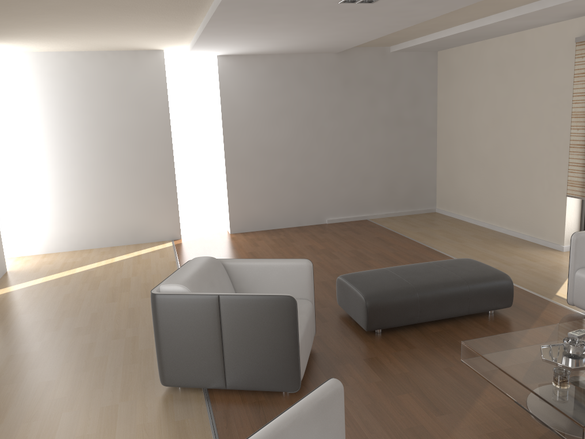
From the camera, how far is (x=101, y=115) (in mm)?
6730

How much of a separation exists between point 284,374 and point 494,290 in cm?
195

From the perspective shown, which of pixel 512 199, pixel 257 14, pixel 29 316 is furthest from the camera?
pixel 512 199

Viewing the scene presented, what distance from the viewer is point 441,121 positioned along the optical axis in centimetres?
796

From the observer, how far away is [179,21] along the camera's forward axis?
490 centimetres

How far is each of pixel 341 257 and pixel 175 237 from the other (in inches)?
102

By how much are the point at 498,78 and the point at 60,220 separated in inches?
238

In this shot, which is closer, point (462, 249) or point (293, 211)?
point (462, 249)

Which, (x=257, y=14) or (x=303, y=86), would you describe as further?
(x=303, y=86)

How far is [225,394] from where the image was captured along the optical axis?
3.14m

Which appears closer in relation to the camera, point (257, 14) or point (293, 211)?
point (257, 14)

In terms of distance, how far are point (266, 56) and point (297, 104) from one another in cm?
80

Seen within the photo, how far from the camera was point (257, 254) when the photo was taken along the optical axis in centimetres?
631

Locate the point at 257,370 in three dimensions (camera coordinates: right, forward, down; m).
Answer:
(-0.21, 3.04, 0.90)

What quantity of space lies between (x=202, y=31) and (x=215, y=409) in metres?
3.64

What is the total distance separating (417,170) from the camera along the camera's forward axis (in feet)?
26.7

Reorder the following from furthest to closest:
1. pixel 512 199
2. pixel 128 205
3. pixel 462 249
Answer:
pixel 128 205, pixel 512 199, pixel 462 249

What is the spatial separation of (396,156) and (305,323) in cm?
523

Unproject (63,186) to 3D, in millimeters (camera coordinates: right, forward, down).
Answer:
(-3032, 6765, -439)

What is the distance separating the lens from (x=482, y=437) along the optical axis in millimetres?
2622

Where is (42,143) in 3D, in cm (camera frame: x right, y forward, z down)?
(-323, 660, -99)

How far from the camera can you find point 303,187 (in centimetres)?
767

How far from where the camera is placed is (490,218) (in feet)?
23.0
